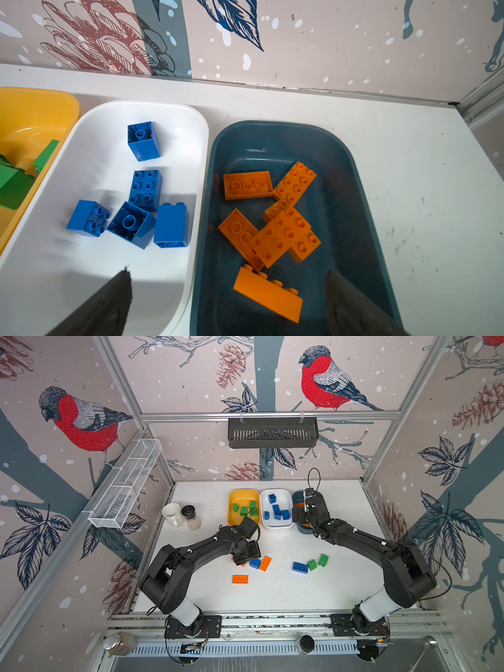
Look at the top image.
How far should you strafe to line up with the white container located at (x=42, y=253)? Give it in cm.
left: 18.4 cm

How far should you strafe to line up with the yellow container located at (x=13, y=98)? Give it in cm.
left: 29.6 cm

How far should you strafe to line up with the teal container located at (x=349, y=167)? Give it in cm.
right: 14.1 cm

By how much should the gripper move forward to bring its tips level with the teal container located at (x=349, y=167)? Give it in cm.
13.4 cm

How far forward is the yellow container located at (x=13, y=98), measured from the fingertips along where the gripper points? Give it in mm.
222 mm

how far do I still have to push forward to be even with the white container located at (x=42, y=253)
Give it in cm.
7.7 cm

